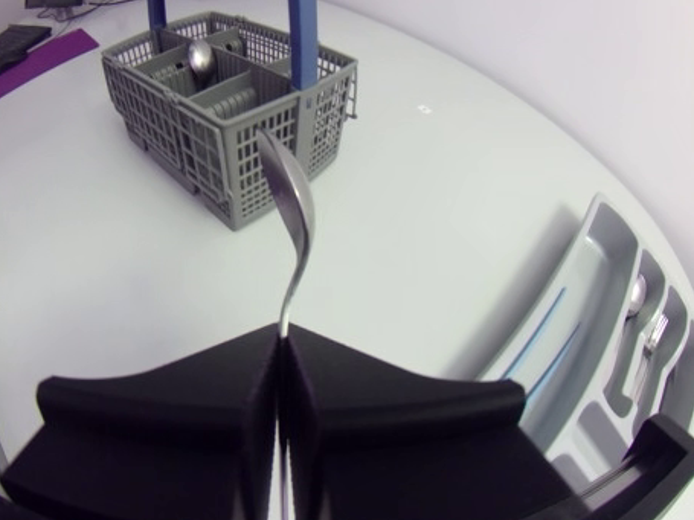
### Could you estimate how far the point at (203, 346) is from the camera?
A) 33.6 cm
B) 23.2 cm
B)

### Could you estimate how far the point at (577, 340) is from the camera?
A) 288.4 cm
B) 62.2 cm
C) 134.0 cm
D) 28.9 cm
D)

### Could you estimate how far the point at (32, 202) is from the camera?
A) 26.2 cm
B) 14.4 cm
A)

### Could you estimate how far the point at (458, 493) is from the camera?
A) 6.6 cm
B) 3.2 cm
B)

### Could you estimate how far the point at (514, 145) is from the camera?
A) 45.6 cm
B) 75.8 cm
A)

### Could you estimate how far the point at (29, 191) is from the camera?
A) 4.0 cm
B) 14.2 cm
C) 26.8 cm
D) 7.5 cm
C)

